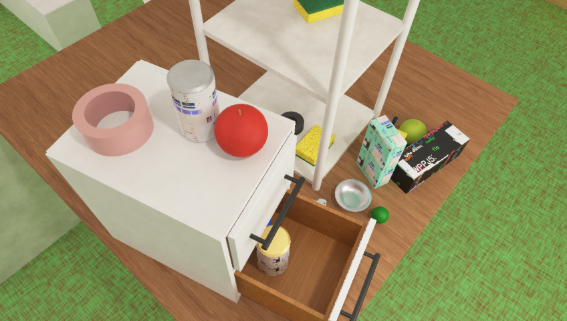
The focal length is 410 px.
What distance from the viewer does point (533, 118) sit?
82.18 inches

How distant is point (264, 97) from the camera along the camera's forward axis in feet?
3.718

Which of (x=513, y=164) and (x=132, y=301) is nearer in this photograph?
(x=132, y=301)

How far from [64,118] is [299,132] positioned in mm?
631

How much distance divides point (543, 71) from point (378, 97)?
69.22 inches

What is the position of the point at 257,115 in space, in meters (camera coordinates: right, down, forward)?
(-0.038, -0.067, 0.599)

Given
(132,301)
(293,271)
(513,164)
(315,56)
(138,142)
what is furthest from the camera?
(513,164)

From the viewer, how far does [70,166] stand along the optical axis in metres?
0.621

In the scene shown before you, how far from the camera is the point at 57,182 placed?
0.979 metres

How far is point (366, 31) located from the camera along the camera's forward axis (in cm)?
84.9

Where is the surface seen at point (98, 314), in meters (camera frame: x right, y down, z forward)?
(-0.685, 0.571, 1.501)

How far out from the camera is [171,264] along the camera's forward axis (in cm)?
84.0

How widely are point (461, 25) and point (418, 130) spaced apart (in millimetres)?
1812

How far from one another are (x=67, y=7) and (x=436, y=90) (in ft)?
6.076

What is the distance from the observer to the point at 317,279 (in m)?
0.854

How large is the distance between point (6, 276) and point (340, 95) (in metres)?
1.519

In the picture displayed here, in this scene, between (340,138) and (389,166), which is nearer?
(389,166)

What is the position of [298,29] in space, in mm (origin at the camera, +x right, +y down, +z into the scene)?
(31, -274, 846)

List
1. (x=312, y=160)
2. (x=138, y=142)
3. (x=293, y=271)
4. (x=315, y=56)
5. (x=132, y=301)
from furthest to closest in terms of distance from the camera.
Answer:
(x=132, y=301) > (x=312, y=160) > (x=293, y=271) > (x=315, y=56) > (x=138, y=142)

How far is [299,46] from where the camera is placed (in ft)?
2.679

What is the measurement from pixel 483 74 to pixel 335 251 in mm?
1822

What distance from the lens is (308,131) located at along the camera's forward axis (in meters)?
1.071
